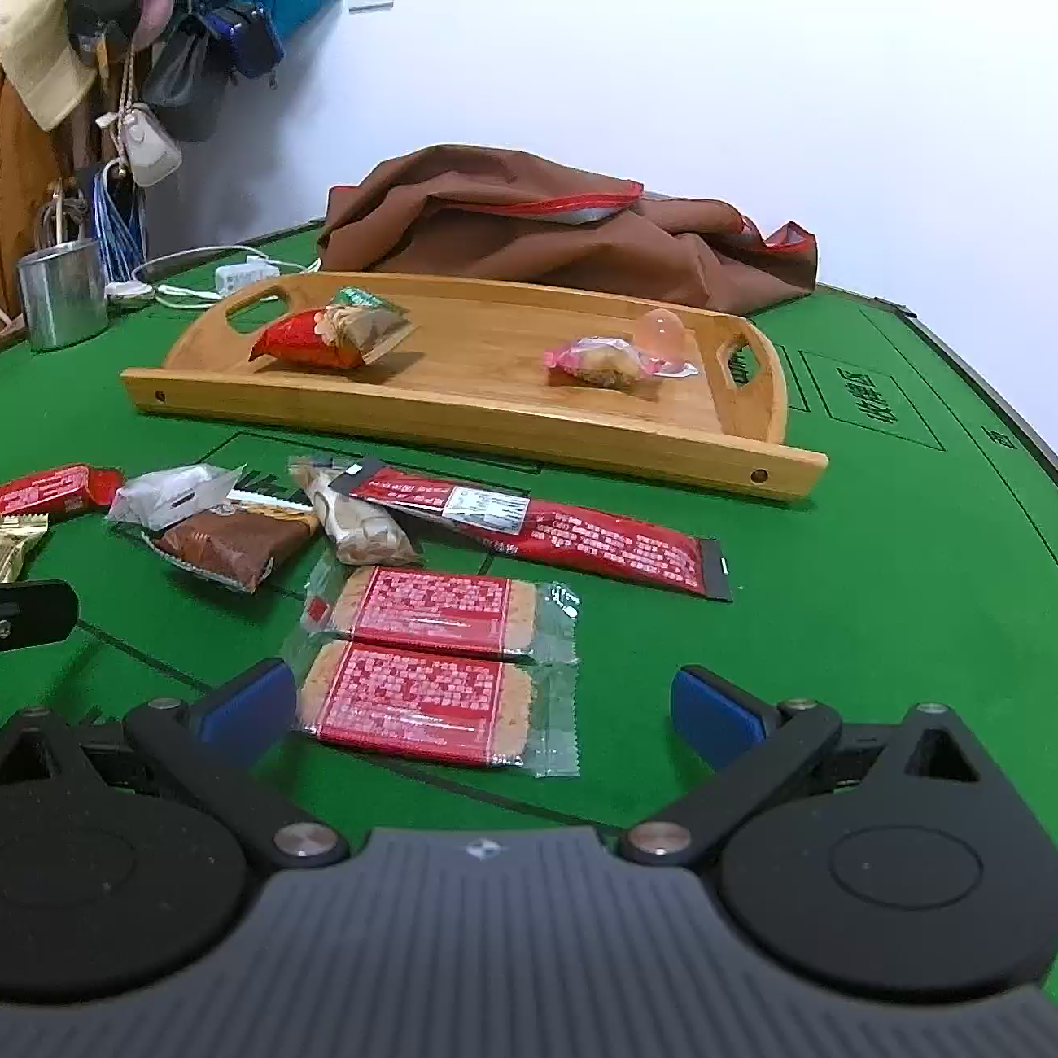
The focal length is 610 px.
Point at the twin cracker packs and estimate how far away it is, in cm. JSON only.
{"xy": [440, 663], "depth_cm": 17.3}
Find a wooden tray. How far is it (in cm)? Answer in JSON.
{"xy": [469, 423], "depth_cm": 27.6}
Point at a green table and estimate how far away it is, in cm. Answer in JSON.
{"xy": [900, 610], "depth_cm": 20.6}
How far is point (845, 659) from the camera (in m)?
0.186
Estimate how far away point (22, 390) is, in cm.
36.7
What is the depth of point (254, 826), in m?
0.059
